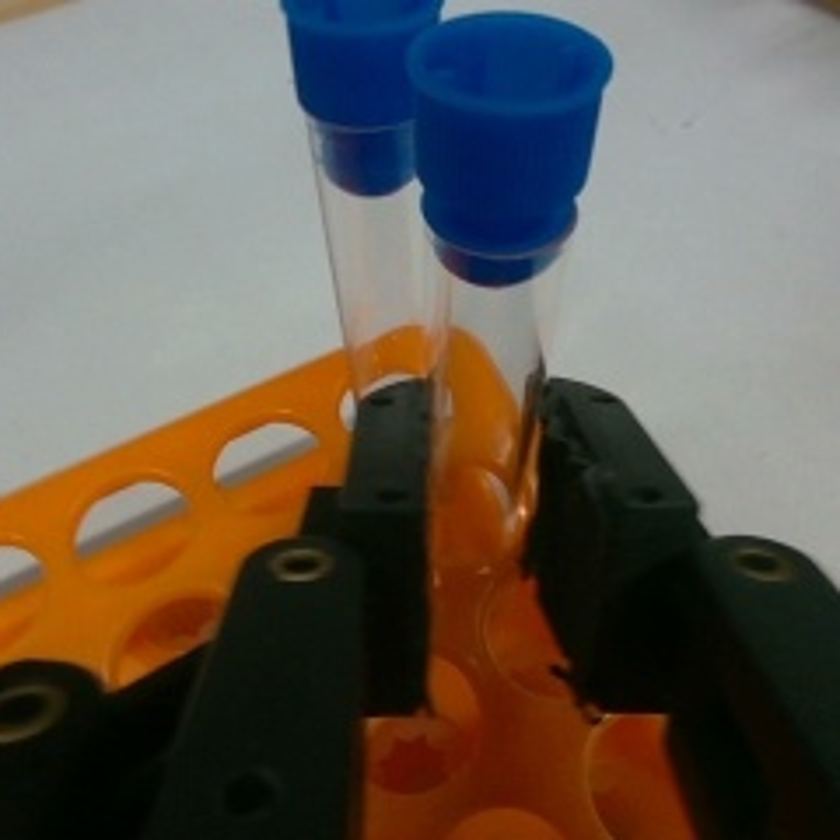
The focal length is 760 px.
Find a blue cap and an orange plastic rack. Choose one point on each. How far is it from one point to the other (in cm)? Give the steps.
Blue cap: at (509, 68), depth ~ 5.8 cm
Orange plastic rack: at (498, 768), depth ~ 8.4 cm
Offset across the image ~ 6.5 cm
Depth offset = 8.4 - 5.8 = 2.6 cm
Straight-line distance = sqrt(offset across the image**2 + depth offset**2) = sqrt(6.5**2 + 2.6**2) = 7.0 cm
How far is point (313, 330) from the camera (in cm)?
20.1
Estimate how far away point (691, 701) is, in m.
0.073
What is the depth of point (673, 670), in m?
0.077
